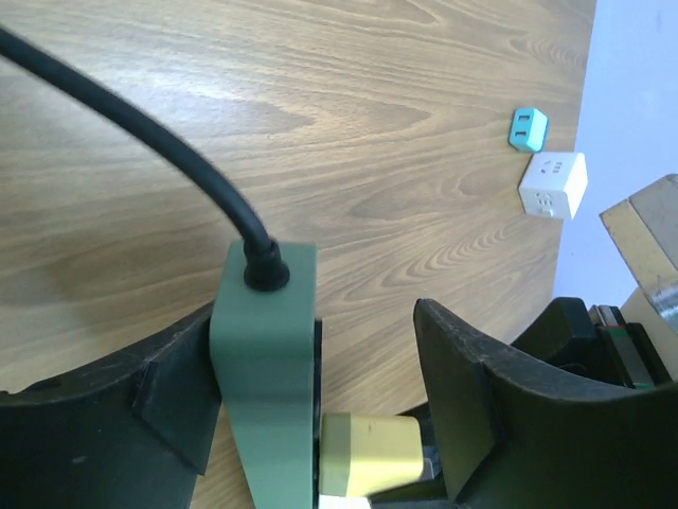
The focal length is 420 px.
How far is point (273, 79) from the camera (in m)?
0.232
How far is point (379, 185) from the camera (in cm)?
31.9
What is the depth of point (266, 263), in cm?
11.1
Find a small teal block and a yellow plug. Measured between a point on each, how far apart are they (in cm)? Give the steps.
Small teal block: at (527, 127), depth: about 45.5 cm
Yellow plug: at (371, 454), depth: about 17.7 cm
Offset in the image plane: about 29.9 cm
Depth offset = 45.5 - 17.7 = 27.8 cm
Straight-line distance = sqrt(offset in the image plane^2 + depth offset^2) = sqrt(29.9^2 + 27.8^2) = 40.8 cm
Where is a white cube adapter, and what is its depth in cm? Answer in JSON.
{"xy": [553, 183], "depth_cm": 49.1}
